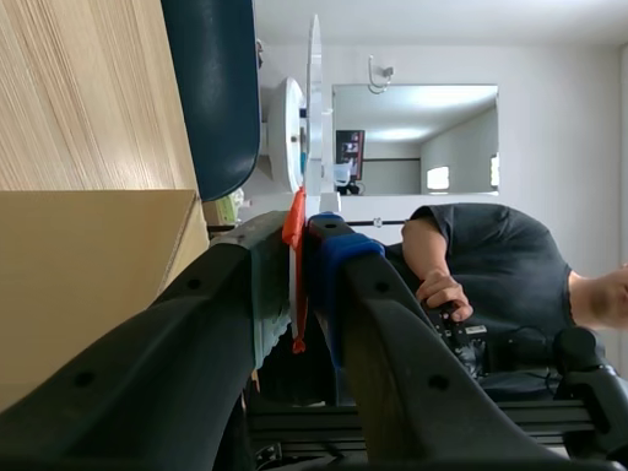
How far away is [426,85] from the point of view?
2404 millimetres

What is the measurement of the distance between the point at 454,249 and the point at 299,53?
1.715m

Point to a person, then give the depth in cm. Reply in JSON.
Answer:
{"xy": [501, 282], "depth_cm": 103.9}

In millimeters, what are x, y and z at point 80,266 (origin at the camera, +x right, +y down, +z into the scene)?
(-84, 11, 179)

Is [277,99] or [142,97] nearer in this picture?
[142,97]

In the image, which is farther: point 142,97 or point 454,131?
point 454,131

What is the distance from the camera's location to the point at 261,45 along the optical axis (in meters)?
2.432

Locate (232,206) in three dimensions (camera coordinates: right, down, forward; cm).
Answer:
(-35.1, -12.7, 211.8)

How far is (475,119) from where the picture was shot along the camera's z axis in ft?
8.457

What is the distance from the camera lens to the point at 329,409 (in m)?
0.875

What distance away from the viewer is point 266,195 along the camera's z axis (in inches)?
93.38

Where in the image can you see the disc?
(314, 111)

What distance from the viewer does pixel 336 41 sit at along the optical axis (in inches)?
93.93

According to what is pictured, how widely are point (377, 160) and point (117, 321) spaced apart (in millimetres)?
2641

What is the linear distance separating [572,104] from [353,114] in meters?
1.145

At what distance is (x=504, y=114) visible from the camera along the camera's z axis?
2401mm

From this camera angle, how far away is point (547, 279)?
1053 mm

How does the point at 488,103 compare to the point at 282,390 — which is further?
the point at 488,103

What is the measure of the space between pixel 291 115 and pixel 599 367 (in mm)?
1674
